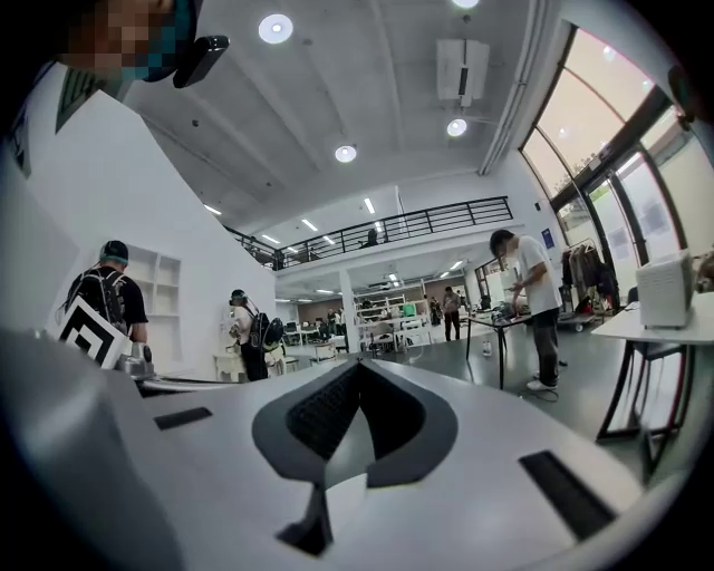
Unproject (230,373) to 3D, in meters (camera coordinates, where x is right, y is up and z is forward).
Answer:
(-1.657, -1.178, 1.666)

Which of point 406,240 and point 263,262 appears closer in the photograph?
point 406,240

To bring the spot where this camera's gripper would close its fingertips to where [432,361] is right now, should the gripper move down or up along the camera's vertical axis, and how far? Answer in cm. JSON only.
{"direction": "down", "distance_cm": 145.9}

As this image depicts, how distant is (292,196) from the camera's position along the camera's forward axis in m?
5.974

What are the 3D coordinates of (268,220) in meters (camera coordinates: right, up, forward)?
(-3.845, 2.512, 6.279)

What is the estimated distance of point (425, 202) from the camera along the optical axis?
5.140 metres

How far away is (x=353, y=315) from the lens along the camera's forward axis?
4.703 meters

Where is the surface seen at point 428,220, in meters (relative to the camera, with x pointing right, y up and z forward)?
(1.992, 1.765, 4.574)

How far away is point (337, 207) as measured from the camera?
7.050 meters

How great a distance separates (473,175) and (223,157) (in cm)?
842.9

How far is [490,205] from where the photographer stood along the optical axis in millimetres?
4072

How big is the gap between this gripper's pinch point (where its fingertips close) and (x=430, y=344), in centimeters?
476.6

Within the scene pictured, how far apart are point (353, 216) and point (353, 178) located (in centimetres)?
254.4

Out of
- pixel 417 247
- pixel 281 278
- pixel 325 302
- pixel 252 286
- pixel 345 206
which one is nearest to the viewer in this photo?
pixel 252 286

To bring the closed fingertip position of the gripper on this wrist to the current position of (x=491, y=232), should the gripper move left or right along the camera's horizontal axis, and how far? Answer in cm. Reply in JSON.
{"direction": "right", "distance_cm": 357.9}

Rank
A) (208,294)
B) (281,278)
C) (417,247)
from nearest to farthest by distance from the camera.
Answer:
1. (208,294)
2. (417,247)
3. (281,278)

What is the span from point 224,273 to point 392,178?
209.60 inches

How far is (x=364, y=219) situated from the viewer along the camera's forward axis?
8.158 m

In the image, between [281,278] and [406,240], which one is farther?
[281,278]

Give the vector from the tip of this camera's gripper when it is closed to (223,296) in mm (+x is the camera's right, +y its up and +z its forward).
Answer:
(-2074, -184, 2034)

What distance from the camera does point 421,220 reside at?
483.4 cm

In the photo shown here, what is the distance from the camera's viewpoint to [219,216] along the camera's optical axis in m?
6.291

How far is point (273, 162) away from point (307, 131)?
1.672 meters

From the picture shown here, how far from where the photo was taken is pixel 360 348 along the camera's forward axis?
4.777m

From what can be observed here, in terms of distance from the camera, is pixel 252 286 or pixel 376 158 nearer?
pixel 252 286

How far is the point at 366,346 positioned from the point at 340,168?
241.90 inches

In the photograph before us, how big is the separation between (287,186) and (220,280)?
5.483 meters
